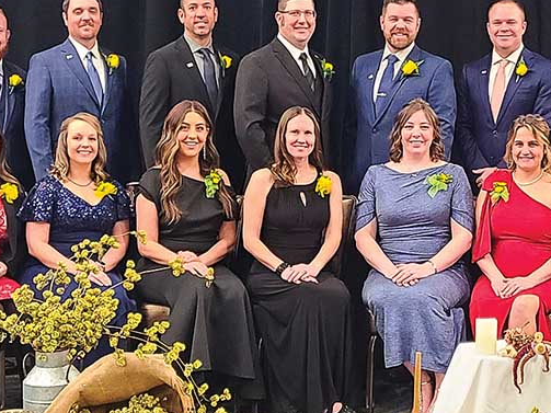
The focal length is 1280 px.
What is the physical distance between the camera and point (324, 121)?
5.52 m

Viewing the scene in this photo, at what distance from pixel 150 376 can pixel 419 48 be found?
2591 mm

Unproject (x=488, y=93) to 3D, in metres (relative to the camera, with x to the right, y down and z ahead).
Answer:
(0.91, -0.48, 5.43)

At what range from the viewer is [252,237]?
5011 mm

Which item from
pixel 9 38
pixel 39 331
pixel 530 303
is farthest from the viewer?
pixel 9 38

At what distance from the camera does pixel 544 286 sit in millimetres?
4800

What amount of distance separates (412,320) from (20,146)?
197 centimetres

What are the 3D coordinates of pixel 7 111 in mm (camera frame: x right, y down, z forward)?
(-1140, -406, 5512)

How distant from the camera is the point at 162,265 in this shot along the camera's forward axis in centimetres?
498

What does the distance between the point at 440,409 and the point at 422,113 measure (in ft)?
5.67

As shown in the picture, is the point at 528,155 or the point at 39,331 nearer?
the point at 39,331

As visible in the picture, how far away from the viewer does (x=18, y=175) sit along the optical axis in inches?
224

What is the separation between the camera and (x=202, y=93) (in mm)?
5465

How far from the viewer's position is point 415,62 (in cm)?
537

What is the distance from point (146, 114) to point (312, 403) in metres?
1.47

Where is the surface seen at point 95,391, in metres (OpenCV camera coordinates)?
(-0.48, 0.49, 3.47)

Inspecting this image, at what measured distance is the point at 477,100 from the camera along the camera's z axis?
5454 mm

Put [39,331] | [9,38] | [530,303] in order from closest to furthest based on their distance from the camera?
[39,331] < [530,303] < [9,38]

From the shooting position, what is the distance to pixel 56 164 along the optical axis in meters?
5.06

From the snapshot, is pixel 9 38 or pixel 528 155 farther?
pixel 9 38

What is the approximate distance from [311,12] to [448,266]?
49.4 inches

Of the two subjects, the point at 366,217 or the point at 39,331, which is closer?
the point at 39,331

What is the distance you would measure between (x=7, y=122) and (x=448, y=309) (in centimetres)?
208
